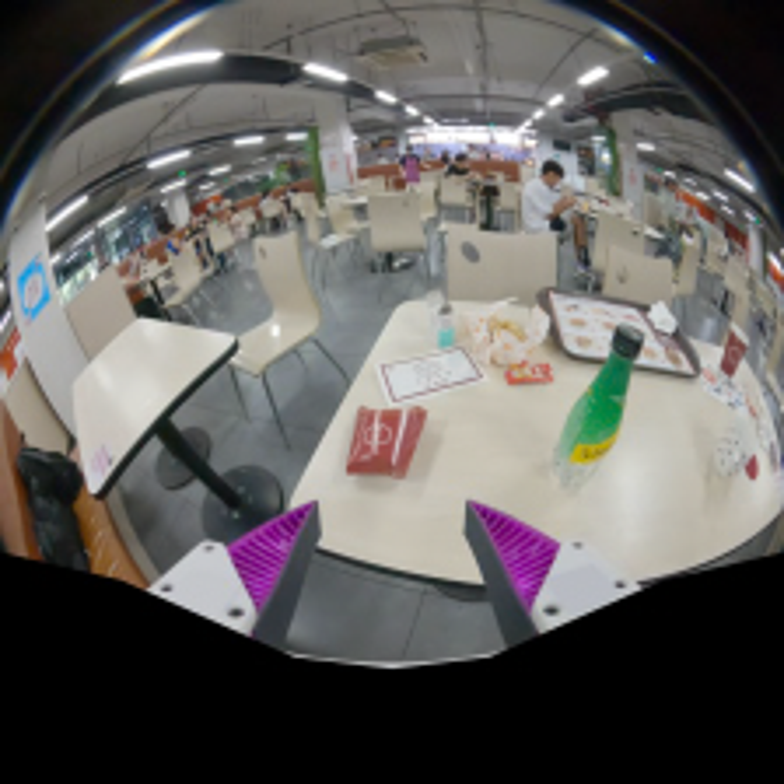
Before I do anything, I need to know how wide the red packet at (386, 439) is. Give it in meters. Roughly is fine. 0.09 m
Estimate how far from the lens the red packet at (386, 439) is. Give it in meters. Roughly is fine. 0.38 m
Report the point-to-point distance between the white table at (456, 491) and the red packet at (386, 439). Give it in meters. Roughly is fine. 0.11 m
